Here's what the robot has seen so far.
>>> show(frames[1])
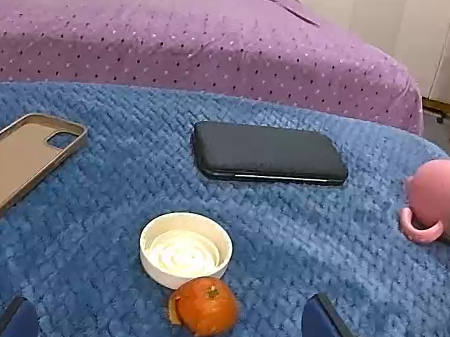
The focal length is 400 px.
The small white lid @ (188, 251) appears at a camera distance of 0.27 meters.
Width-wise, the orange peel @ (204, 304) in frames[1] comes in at 0.04 meters.
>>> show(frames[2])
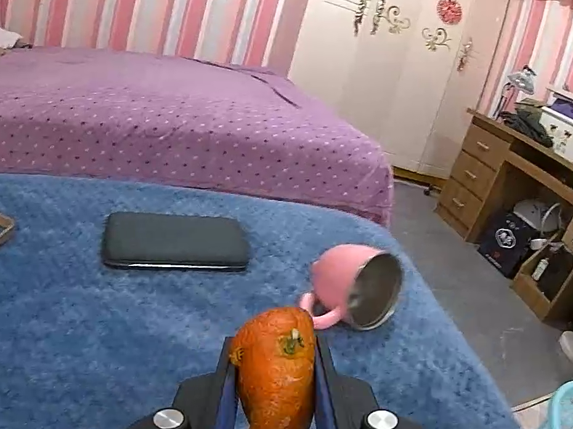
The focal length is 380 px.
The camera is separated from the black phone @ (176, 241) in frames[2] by 0.38 meters.
